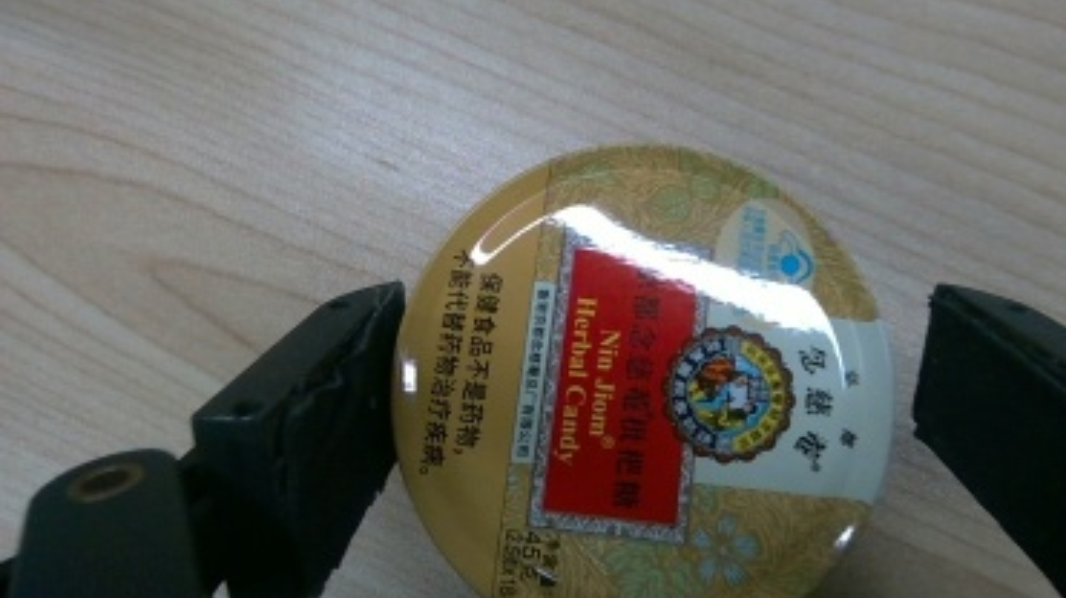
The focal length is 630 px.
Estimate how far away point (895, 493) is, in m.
0.11
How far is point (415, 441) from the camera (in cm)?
7.6
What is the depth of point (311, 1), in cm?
12.0
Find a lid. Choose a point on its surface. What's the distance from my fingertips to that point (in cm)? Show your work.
Where the fingertips would meet: at (657, 320), depth ~ 11.2 cm
Lid: at (645, 395), depth ~ 8.3 cm
Ahead = object depth - fingertip depth = 8.3 - 11.2 = -2.9 cm
Right of the fingertips ~ -0.4 cm
Down from the fingertips ~ 0.8 cm
Total distance = sqrt(ahead**2 + right**2 + down**2) = sqrt((-2.9)**2 + (-0.4)**2 + 0.8**2) = 3.0 cm
